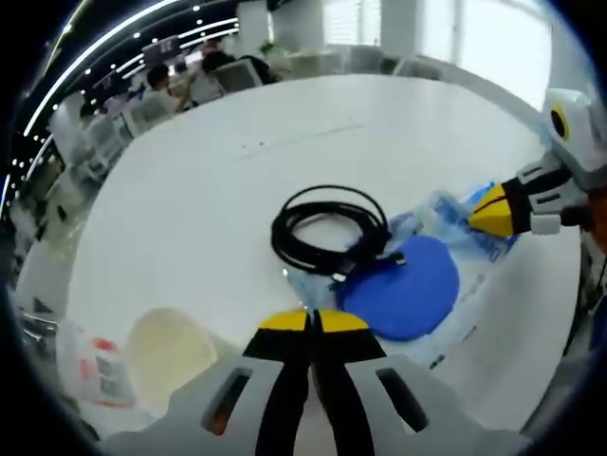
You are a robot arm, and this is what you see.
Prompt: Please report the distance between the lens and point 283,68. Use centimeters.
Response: Approximately 243.6 centimeters

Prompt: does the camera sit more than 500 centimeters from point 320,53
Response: No

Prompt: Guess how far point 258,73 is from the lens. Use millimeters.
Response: Approximately 1274 millimeters

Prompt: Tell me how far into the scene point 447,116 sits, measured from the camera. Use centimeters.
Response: Approximately 44.1 centimeters

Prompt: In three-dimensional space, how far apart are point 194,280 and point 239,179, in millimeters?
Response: Approximately 158 millimeters

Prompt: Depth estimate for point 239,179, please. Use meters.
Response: Approximately 0.274 meters

